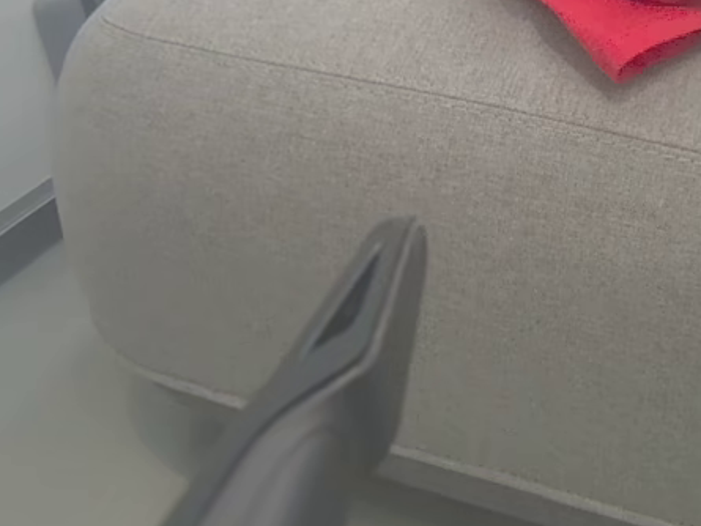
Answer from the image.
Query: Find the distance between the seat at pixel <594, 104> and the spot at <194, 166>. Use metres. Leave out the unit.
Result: 0.192
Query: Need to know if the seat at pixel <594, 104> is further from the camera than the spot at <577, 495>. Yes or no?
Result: no
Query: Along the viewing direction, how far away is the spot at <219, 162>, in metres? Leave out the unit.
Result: 0.390
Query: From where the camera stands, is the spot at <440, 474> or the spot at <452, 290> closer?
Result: spot at <452, 290>
